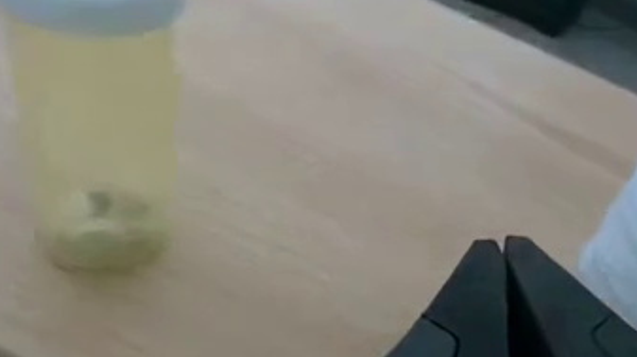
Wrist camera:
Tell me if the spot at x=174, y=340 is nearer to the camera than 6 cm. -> Nope.
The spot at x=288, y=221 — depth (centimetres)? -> 15.6
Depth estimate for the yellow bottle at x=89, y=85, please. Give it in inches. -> 4.3
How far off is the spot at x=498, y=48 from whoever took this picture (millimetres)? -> 239
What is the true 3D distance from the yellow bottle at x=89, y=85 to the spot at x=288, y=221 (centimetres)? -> 6.1
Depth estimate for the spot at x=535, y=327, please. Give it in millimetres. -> 70
